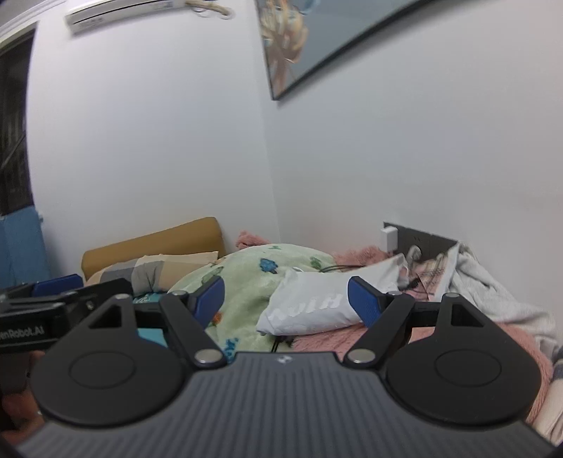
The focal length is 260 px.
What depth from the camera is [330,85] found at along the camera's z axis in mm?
777

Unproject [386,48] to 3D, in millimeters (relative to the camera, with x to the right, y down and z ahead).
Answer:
(249, -427, 512)

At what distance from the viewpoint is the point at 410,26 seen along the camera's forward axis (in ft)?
1.378

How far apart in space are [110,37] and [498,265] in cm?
206.5

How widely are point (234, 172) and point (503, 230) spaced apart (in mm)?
1347

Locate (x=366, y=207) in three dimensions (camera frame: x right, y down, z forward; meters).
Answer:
(0.243, -0.040, 0.767)

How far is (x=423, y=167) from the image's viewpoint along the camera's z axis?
528 mm

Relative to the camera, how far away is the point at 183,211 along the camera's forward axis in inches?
54.99

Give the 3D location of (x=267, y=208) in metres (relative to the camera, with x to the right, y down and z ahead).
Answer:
(-0.115, -0.076, 1.564)

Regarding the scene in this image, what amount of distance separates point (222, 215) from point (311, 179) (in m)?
0.645

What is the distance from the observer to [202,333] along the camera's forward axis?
0.066m

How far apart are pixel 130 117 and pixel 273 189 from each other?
0.970 meters

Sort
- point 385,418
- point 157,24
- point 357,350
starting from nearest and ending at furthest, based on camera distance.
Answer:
point 385,418, point 357,350, point 157,24

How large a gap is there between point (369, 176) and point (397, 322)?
69.8cm

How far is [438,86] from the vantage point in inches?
16.65

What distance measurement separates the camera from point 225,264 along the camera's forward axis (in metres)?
0.686

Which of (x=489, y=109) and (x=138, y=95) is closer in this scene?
(x=489, y=109)

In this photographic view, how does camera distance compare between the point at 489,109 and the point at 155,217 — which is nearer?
the point at 489,109

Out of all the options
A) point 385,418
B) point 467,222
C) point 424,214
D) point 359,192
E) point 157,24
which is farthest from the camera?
point 157,24

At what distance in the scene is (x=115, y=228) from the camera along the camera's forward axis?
4.135 feet

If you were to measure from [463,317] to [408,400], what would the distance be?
0.050 m

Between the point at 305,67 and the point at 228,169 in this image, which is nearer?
the point at 305,67

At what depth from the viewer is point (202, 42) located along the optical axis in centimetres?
127.4
